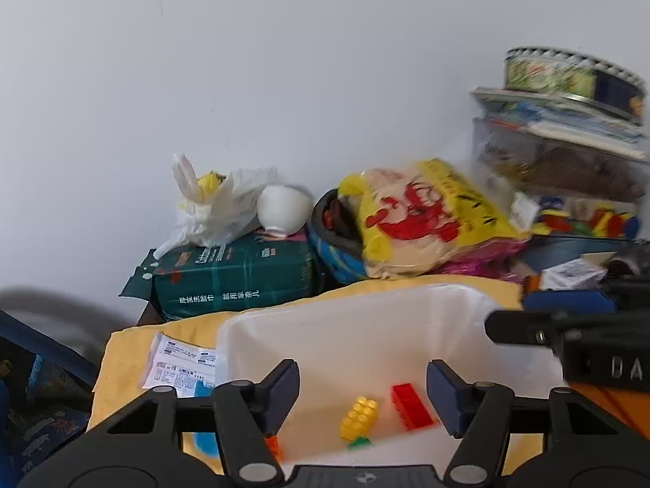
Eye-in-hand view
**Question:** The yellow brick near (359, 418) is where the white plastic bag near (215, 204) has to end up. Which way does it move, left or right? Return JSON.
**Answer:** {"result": "right"}

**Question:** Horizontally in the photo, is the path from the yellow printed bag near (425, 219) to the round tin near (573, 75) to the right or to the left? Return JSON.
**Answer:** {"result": "right"}

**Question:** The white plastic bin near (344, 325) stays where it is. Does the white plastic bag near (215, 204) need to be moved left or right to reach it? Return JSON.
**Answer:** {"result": "right"}

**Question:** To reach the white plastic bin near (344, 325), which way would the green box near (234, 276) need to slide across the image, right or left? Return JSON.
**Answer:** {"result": "right"}

